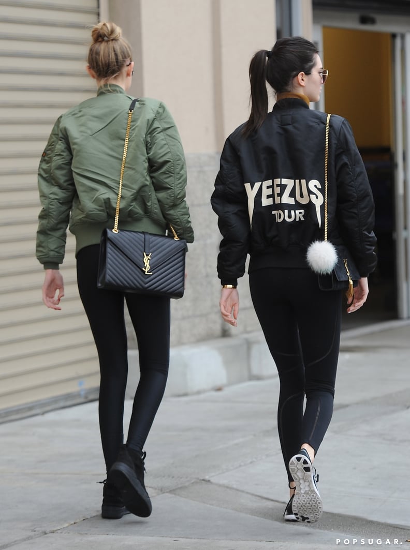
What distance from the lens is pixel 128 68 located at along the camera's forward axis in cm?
733

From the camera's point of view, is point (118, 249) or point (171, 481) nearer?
point (118, 249)

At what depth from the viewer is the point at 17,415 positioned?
11.0 metres

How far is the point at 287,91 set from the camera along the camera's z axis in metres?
6.76

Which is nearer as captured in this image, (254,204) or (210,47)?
(254,204)

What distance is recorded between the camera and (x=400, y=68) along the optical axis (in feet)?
57.7

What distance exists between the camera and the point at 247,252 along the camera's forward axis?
6851mm

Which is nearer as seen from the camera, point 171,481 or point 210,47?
point 171,481

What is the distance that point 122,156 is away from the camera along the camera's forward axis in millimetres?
7098

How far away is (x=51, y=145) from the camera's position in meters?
7.36

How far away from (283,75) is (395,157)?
11121 millimetres

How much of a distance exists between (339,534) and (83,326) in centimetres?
533

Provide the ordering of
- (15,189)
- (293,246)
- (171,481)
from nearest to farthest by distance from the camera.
(293,246) < (171,481) < (15,189)

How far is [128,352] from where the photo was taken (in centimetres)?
1196

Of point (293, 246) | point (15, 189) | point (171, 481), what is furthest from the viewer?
point (15, 189)

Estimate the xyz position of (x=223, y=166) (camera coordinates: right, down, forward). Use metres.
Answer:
(0.07, -0.41, 6.83)

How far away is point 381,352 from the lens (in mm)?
14801

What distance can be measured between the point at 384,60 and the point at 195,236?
44.2ft

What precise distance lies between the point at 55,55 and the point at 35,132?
0.53 metres

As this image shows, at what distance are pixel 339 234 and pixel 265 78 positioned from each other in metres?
0.65

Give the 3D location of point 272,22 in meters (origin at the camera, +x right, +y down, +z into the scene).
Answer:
(0.51, -1.91, 13.63)

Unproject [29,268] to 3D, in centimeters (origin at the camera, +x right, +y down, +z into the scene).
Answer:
(-108, -4, 1113)

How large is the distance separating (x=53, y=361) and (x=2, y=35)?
2093 mm
